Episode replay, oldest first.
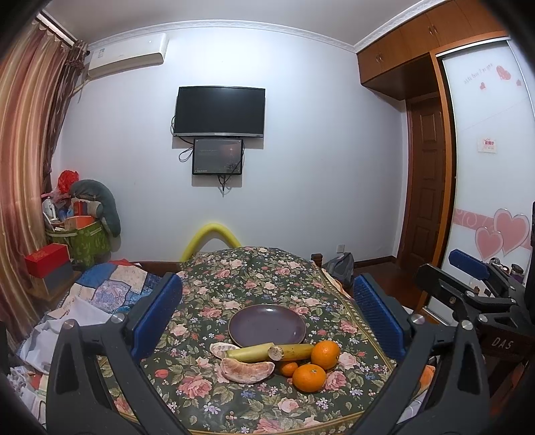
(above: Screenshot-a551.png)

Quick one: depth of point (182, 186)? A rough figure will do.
157 centimeters
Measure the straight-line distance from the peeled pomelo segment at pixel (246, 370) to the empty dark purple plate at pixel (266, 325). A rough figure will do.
18 centimeters
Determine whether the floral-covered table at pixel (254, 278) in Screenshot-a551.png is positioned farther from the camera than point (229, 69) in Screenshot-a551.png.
no
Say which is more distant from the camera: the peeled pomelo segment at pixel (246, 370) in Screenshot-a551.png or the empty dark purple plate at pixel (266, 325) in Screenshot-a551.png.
the empty dark purple plate
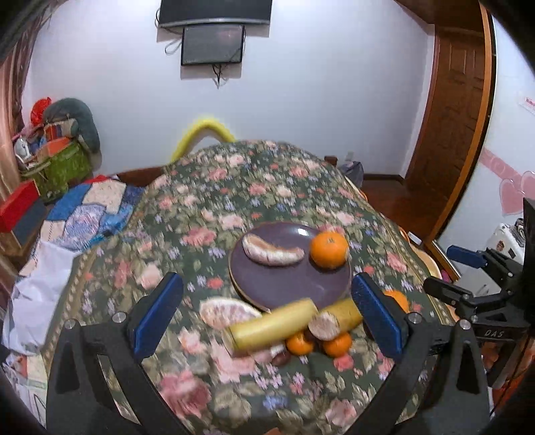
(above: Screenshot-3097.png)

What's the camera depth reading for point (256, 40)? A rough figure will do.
101 centimeters
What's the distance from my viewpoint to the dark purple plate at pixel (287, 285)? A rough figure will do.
29 centimeters
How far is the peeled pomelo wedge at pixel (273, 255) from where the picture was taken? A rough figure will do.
31 centimeters
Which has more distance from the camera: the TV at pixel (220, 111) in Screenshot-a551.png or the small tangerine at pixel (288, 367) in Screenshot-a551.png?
the TV
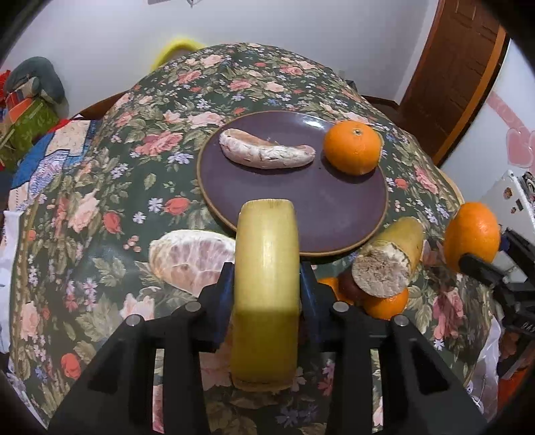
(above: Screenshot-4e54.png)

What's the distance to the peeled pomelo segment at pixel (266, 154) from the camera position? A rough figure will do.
18 centimeters
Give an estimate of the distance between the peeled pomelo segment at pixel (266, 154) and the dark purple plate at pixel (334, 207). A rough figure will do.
8 centimeters
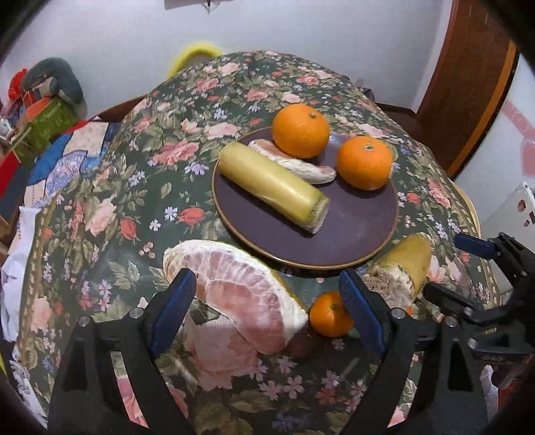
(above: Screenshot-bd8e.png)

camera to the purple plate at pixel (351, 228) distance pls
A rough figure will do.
18 centimeters
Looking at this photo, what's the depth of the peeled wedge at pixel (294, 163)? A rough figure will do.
19 centimeters
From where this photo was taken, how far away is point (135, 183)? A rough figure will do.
19 centimeters
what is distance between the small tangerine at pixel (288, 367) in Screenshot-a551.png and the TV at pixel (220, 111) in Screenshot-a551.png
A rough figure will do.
166 centimeters
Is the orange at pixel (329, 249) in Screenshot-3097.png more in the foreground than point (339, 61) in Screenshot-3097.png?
yes
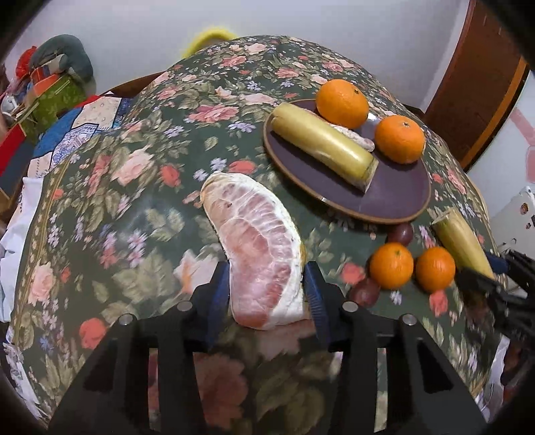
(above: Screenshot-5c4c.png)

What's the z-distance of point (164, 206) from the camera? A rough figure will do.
14 centimeters
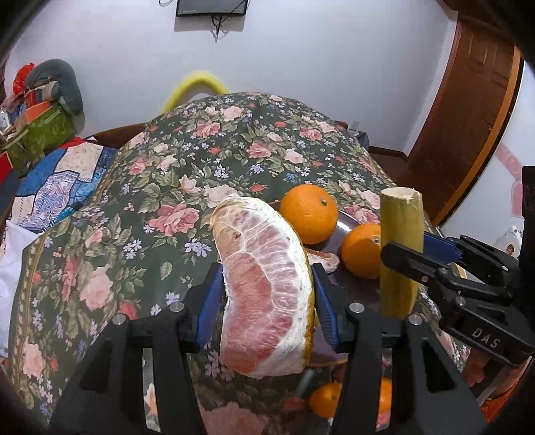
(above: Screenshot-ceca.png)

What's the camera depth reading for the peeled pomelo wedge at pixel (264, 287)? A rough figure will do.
10 centimeters
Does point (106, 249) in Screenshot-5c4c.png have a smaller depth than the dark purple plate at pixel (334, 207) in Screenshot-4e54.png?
yes
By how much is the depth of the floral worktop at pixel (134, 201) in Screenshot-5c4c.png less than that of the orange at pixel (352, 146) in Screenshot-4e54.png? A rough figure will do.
5 centimeters
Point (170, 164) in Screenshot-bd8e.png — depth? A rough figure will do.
22 centimeters
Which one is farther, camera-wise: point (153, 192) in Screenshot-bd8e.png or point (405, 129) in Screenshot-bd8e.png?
point (405, 129) in Screenshot-bd8e.png
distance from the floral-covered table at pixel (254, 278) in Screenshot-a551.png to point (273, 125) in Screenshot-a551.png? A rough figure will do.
134 centimeters
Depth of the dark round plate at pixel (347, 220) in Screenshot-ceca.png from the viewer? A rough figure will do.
25 centimeters
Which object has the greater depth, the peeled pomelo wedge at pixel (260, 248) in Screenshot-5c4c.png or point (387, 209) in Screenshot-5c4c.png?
point (387, 209) in Screenshot-5c4c.png
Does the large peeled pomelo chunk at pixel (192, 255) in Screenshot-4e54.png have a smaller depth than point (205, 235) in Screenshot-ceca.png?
yes
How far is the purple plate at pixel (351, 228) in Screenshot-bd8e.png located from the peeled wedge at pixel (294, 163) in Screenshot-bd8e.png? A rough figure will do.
8 centimeters
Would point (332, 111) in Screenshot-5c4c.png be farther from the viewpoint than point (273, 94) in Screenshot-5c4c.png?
no
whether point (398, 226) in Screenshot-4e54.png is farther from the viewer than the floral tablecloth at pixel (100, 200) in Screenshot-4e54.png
no
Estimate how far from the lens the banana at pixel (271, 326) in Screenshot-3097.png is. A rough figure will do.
19 centimeters
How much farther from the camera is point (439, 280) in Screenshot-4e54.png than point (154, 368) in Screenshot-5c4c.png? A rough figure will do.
7 centimeters
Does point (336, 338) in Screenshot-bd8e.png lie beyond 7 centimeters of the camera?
yes
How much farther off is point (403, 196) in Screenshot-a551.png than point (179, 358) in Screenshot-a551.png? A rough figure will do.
175 centimeters
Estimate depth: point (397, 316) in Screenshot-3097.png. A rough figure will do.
7 centimeters
